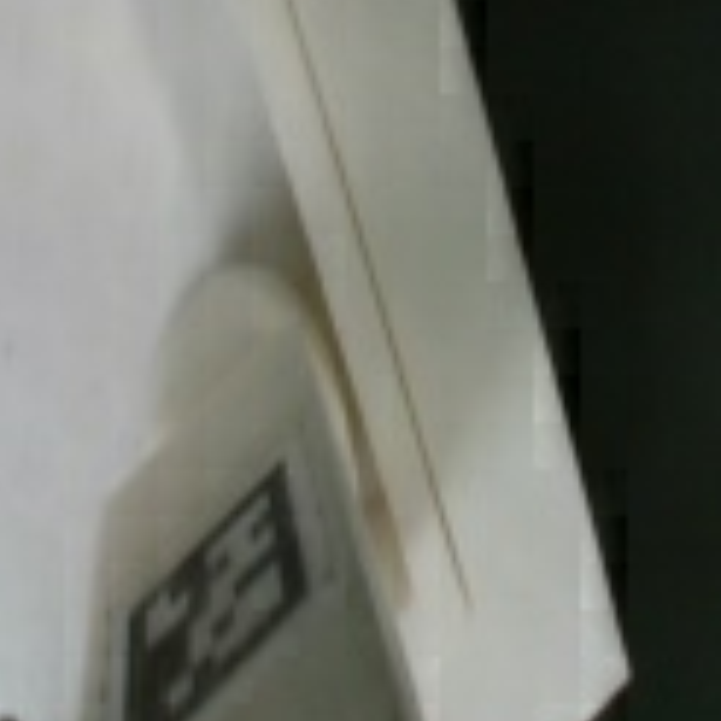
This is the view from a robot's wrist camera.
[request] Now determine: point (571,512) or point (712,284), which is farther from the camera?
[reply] Point (712,284), it's more distant.
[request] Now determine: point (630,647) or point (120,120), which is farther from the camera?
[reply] Point (630,647), it's more distant.
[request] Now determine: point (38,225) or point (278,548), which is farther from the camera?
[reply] Point (38,225), it's more distant.
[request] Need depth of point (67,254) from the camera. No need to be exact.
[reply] Roughly 15 cm.
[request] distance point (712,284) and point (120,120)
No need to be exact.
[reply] Just about 11 cm.
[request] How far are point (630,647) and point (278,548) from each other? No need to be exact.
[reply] It comes to 10 cm.
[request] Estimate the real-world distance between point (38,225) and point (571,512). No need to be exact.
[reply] The distance is about 9 cm.
